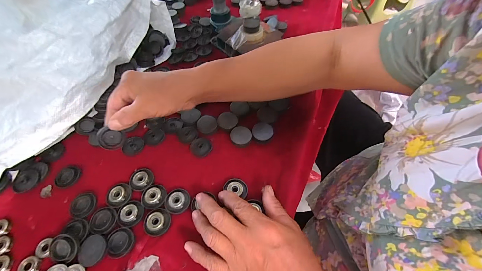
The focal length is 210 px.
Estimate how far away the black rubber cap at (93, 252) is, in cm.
25.3
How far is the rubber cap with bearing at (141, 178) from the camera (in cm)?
30.5
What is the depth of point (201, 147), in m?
0.331
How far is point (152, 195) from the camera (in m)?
0.283
